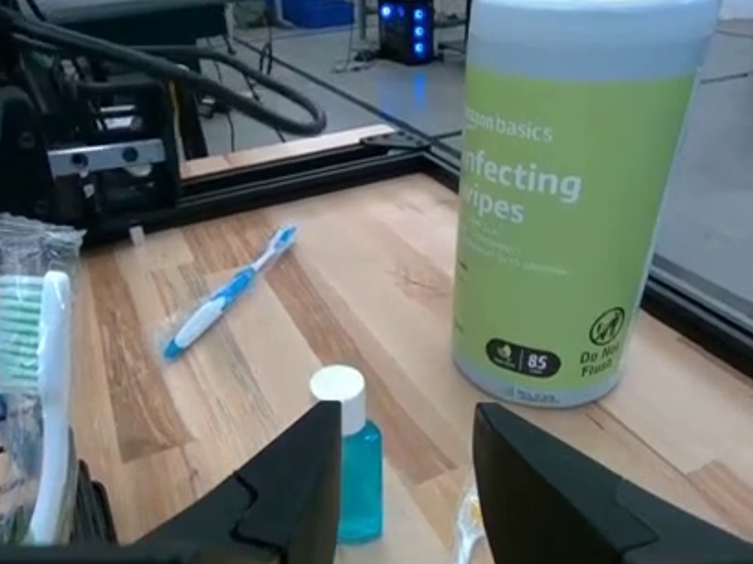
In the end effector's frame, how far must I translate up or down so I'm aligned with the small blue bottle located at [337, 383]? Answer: 0.050 meters down
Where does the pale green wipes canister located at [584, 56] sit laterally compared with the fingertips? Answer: 0.084 meters to the right
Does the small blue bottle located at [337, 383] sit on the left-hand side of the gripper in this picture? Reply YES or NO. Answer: YES
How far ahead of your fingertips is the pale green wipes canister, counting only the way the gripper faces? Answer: 0.167 meters
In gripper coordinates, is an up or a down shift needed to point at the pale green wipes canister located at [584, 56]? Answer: up
